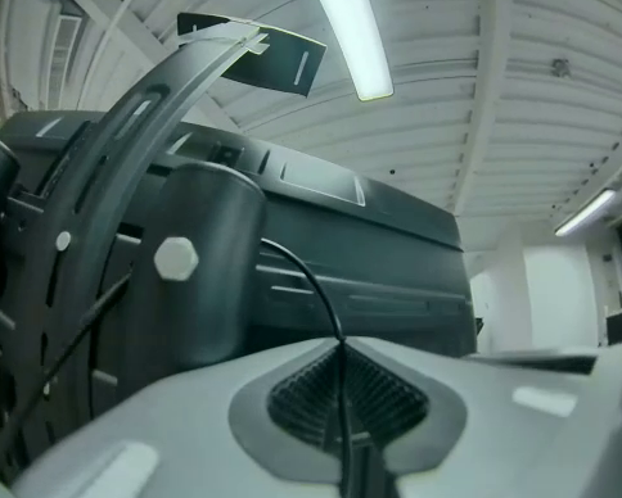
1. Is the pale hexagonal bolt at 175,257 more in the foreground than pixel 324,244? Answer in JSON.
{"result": true}
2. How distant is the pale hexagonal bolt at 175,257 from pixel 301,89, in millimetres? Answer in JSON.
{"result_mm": 381}
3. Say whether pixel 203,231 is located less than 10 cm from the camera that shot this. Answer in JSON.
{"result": true}
